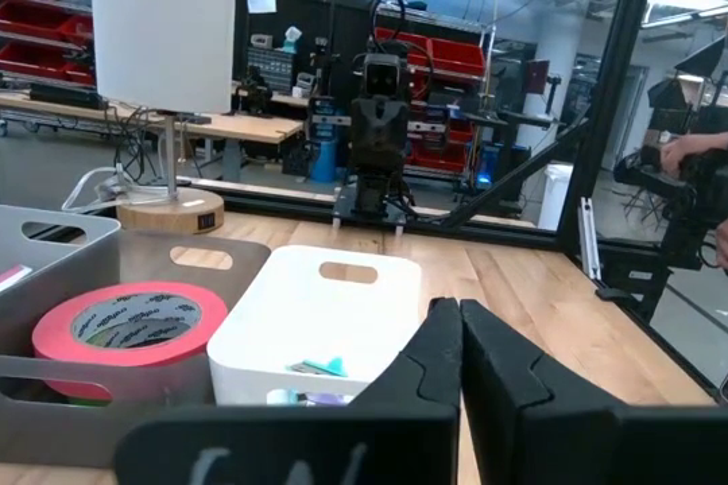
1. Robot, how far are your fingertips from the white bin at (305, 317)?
33.8 cm
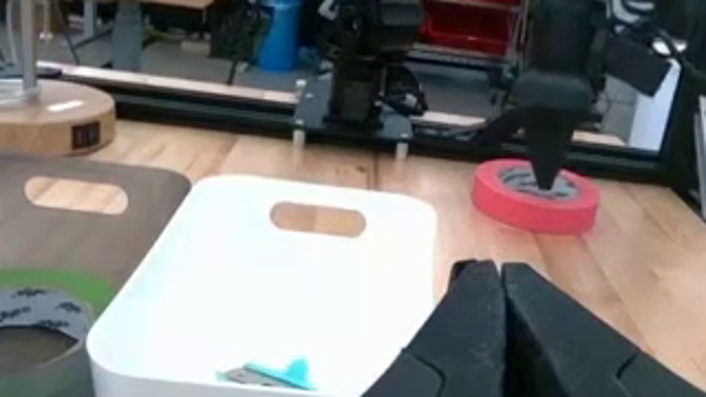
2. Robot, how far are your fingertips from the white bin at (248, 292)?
33.8 cm
